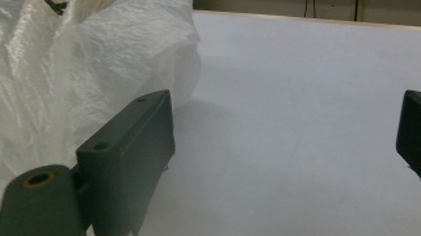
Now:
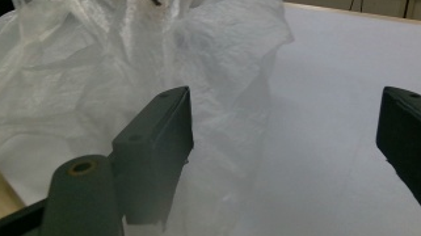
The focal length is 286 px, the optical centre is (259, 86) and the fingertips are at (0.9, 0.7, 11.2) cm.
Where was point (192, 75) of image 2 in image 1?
[86, 84]
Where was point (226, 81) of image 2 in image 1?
[116, 87]
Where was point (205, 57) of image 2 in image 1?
[96, 62]
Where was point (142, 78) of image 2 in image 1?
[29, 91]
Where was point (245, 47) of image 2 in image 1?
[138, 49]
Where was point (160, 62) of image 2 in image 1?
[49, 72]
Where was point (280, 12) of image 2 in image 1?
[182, 12]
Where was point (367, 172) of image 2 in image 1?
[305, 173]
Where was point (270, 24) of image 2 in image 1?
[169, 24]
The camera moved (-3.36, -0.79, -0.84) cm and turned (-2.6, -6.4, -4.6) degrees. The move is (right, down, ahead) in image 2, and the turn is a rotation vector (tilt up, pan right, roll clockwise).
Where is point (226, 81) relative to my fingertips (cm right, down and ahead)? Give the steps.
Match in image 1: (116, 87)
Lens distortion: small
Corrected for the turn = (116, 87) rotated by (2.6, 6.4, 4.6) degrees = (155, 65)
Parallax in x = 155 - 226 = -71 px
Pixels from centre = 155 - 259 = -104 px
Depth = (focal length * move right - pixels from centre * move ahead) / parallax = (286 * (-3.36) - (-104) * (-0.84)) / (-71) = (-960.96 - 87.36) / (-71) = -1048.32 / (-71) = 14.8 cm
Right of the camera = (x - centre x) * depth / focal length = (226 - 259) * 14.8 / 286 = -1.7 cm
Down from the camera = (y - centre y) * depth / focal length = (81 - 86) * 14.8 / 286 = -0.3 cm
From the fingertips = (right, down, depth) - fingertips = (-1.7, -0.3, 14.8) - (0.9, 0.7, 11.2) = (-2.6, -1.0, 3.6) cm
Would the fingertips close on that exact spot? no
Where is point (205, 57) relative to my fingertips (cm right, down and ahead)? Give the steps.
Match in image 1: (96, 62)
Lens distortion: small
Corrected for the turn = (96, 62) rotated by (2.6, 6.4, 4.6) degrees = (138, 39)
Parallax in x = 138 - 205 = -67 px
Pixels from centre = 138 - 259 = -121 px
Depth = (focal length * move right - pixels from centre * move ahead) / parallax = (286 * (-3.36) - (-121) * (-0.84)) / (-67) = (-960.96 - 101.64) / (-67) = -1062.6 / (-67) = 15.9 cm
Right of the camera = (x - centre x) * depth / focal length = (205 - 259) * 15.9 / 286 = -3.0 cm
Down from the camera = (y - centre y) * depth / focal length = (57 - 86) * 15.9 / 286 = -1.6 cm
From the fingertips = (right, down, depth) - fingertips = (-3.0, -1.6, 15.9) - (0.9, 0.7, 11.2) = (-3.9, -2.3, 4.7) cm
Would the fingertips close on that exact spot? no
